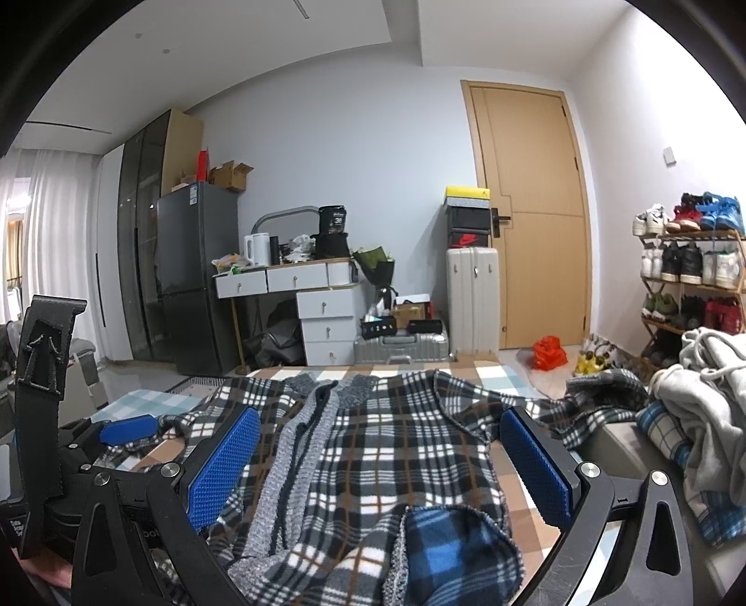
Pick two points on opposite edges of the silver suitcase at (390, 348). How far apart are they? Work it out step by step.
Actual span ~ 44.3 cm
Edges: (354, 352), (448, 344)
Span in the image = sqrt((448 - 354)**2 + (352 - 344)**2) = 94 px
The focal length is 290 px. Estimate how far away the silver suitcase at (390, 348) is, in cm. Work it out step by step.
Depth = focal length * actual span / span in the image = 290 * 44.3 / 94 = 136.7 cm
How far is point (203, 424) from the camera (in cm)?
37.8
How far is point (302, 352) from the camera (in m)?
1.767
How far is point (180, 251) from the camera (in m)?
1.531
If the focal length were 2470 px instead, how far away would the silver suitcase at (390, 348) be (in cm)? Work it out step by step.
Depth = focal length * actual span / span in the image = 2470 * 44.3 / 94 = 1164.1 cm
